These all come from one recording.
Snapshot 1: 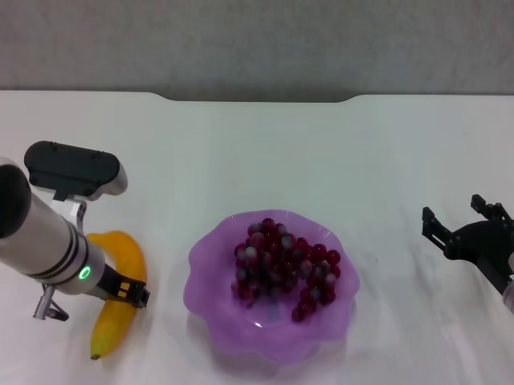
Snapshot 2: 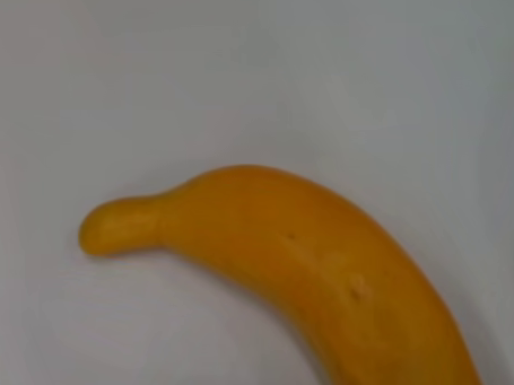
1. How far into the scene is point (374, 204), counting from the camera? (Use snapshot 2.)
Roughly 21.0 cm
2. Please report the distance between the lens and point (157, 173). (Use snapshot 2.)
Roughly 21.4 cm
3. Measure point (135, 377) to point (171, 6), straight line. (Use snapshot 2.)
Roughly 12.1 cm
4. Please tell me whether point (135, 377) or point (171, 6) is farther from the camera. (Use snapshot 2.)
Point (171, 6)
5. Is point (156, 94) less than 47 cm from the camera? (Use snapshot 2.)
Yep
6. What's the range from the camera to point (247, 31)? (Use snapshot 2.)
Roughly 22.9 cm
